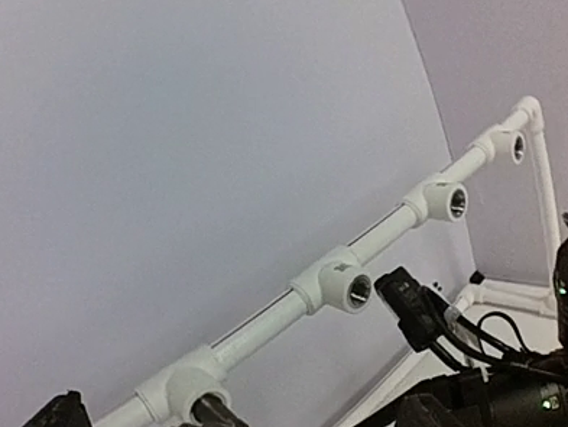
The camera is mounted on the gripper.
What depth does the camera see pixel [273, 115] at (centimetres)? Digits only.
66.5
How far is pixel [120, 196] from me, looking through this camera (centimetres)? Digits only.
54.0
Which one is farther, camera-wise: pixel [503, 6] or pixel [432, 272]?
pixel [432, 272]
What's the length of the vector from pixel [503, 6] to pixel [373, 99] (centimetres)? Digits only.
27.2
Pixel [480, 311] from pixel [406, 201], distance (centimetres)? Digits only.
52.0
